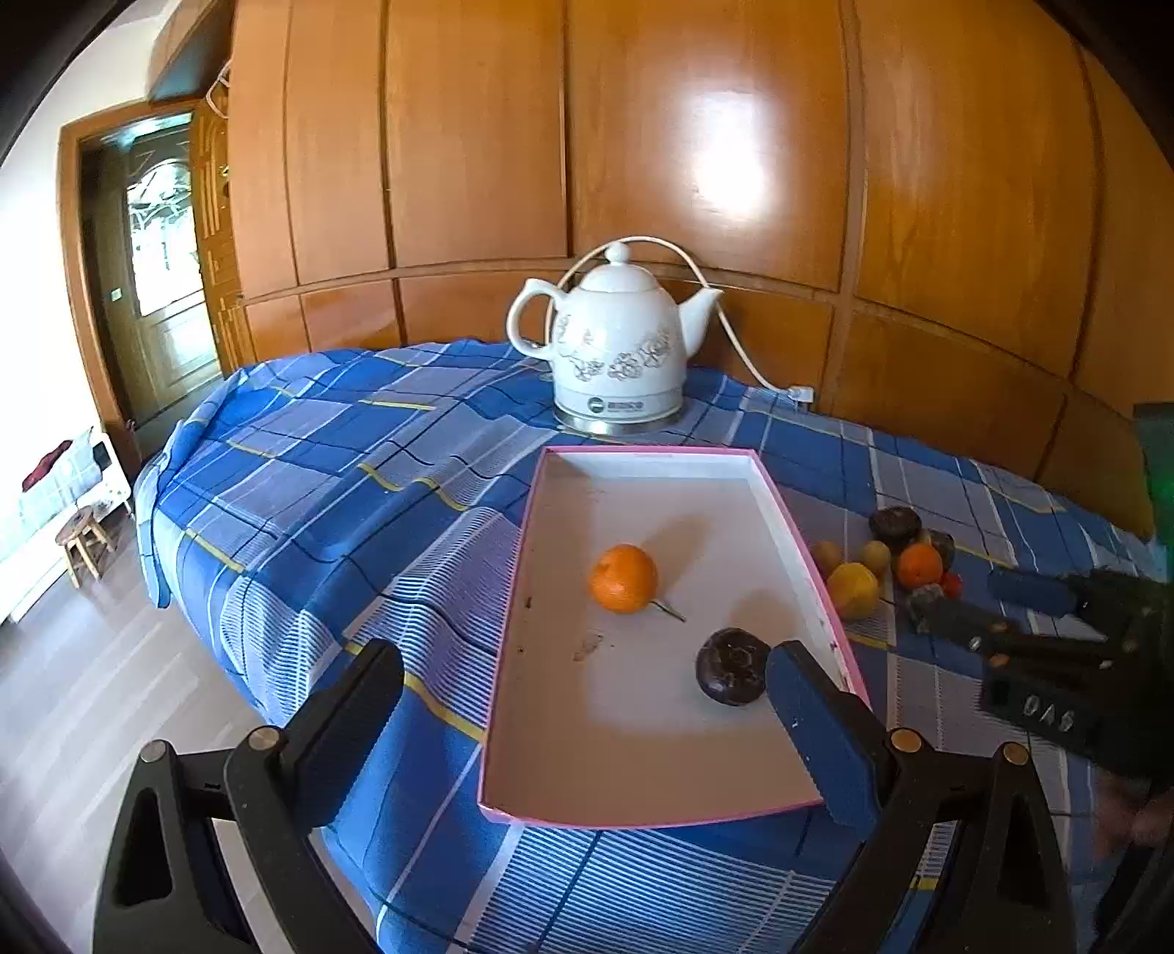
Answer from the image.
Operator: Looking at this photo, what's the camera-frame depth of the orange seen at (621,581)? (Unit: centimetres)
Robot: About 25.9 cm.
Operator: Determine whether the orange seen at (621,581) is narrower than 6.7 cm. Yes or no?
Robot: Yes.
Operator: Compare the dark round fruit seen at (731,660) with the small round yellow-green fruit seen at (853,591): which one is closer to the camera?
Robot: The dark round fruit.
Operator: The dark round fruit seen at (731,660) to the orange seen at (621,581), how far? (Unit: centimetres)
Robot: About 7.9 cm.
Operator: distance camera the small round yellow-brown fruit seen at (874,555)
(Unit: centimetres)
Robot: About 29.8 cm.
